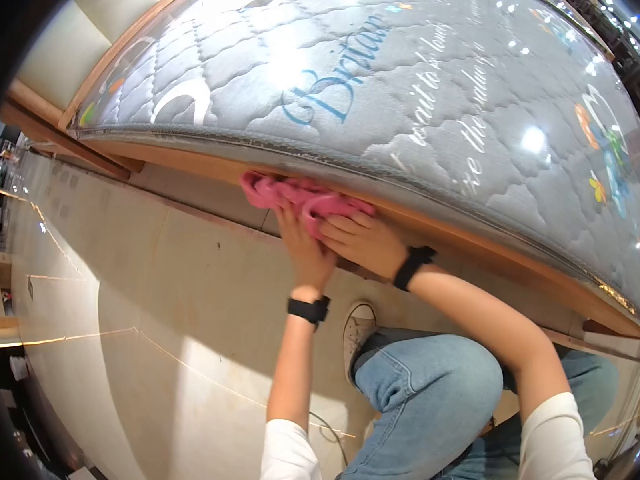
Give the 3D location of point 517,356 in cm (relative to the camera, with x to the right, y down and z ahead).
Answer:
(22.3, 13.1, 18.9)

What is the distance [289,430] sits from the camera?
10.16 inches

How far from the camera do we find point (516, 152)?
23.3cm

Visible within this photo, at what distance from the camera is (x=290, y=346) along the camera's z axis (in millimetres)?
342

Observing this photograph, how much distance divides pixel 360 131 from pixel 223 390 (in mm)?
836

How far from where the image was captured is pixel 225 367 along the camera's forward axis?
2.197 ft

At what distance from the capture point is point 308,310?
35.6 centimetres

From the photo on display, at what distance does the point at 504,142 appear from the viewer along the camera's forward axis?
0.774 ft

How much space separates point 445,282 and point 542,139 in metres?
0.280

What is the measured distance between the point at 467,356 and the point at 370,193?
21.3cm

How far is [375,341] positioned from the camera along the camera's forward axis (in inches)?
19.61

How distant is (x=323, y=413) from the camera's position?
604mm

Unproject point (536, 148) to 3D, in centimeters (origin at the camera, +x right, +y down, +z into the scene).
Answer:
(30.2, -14.1, 23.1)

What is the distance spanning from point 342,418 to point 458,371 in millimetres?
577

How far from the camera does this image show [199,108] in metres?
0.292

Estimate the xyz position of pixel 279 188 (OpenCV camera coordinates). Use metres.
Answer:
(-0.052, -0.066, 0.309)
